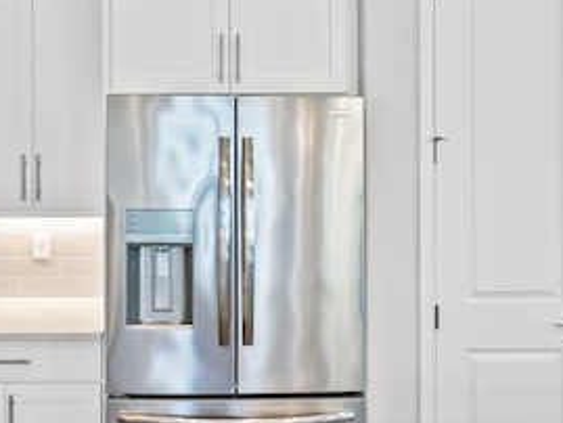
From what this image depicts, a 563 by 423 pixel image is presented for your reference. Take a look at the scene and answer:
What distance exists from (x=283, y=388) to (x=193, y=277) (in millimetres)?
475

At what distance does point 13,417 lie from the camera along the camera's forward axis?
2881 mm

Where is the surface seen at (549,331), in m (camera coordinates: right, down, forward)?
(0.96, 0.43, 2.90)

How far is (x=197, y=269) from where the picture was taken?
102 inches

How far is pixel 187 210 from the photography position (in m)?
2.59

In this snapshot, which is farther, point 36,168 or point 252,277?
point 36,168

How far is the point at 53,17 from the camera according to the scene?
10.4ft

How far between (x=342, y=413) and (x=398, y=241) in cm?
65

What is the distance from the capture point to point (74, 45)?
317 centimetres

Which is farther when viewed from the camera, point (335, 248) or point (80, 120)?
point (80, 120)

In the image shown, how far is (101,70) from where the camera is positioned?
3126mm

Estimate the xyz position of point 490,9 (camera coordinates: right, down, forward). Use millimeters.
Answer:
(750, -728, 2858)

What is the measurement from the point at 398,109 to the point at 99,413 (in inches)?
61.9

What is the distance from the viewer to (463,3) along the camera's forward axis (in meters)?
2.85

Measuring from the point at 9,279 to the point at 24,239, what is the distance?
196 millimetres

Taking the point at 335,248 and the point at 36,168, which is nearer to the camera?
the point at 335,248

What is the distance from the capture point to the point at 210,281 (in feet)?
8.51

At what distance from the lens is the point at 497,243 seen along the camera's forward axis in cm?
289

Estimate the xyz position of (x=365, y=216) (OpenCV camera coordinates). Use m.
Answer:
(0.28, 0.02, 2.72)

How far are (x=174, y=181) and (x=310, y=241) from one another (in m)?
0.50

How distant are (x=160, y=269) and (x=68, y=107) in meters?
0.95
